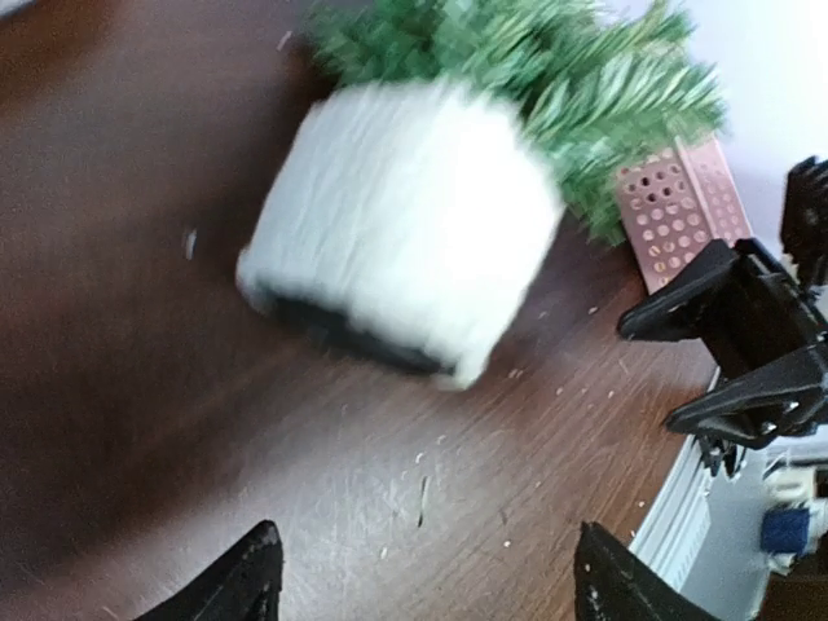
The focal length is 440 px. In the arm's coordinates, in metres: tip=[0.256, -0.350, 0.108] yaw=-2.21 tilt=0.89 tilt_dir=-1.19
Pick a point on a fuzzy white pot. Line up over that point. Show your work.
Fuzzy white pot: pixel (409, 220)
Going straight down, the gripper lands at: (309, 504)
Offset right in the image ≈ -0.008 m, ignoring height (the point only appears right of the landing spot because of the viewpoint)
Offset up in the image ≈ 0.083 m
Image right, in the arm's axes = (cos(yaw), sin(yaw)) = (cos(-2.21), sin(-2.21)) = (-0.597, -0.803)
Image up, in the arm's axes = (-sin(yaw), cos(yaw)) = (0.803, -0.597)
Move = offset right × image right + offset up × image up = -0.008 × (-0.597, -0.803) + 0.083 × (0.803, -0.597) = (0.071, -0.043) m
New position = tip + move = (0.256, -0.350) + (0.071, -0.043) = (0.327, -0.393) m
Distance to move = √(0.071² + (-0.043)²) = 0.083 m
Already lined up (within 0.02 m)? 0.083 ≥ 0.02, so no
